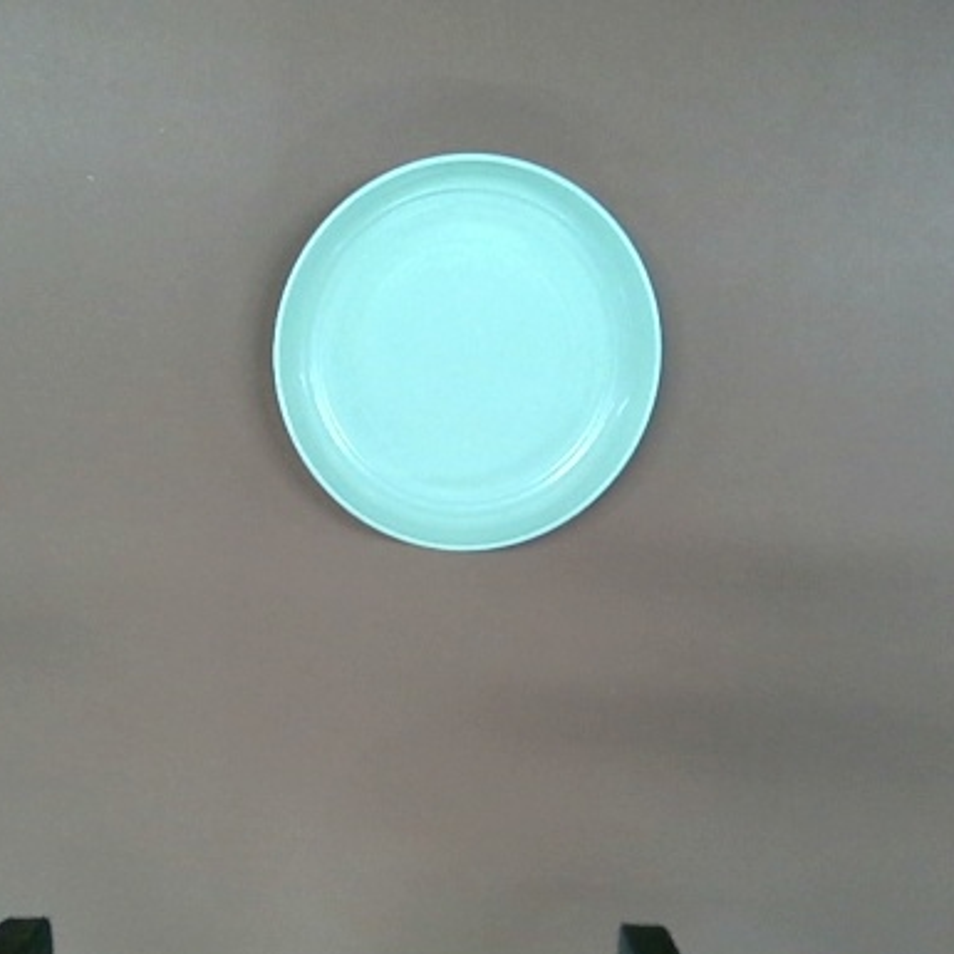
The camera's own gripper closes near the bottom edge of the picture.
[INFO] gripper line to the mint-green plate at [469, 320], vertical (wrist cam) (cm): up by 16.5
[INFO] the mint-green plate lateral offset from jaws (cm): right by 4.7
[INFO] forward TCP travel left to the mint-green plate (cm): 36.2
